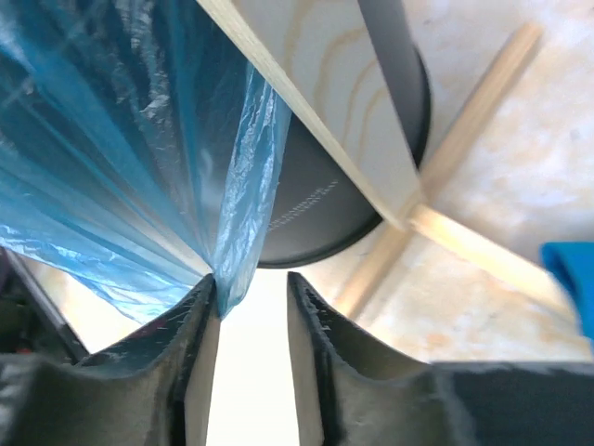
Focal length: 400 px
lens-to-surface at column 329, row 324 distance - 96 mm
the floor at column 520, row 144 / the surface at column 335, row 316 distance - 223 mm
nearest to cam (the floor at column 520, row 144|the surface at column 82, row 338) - the floor at column 520, row 144
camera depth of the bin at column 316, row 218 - 235 mm
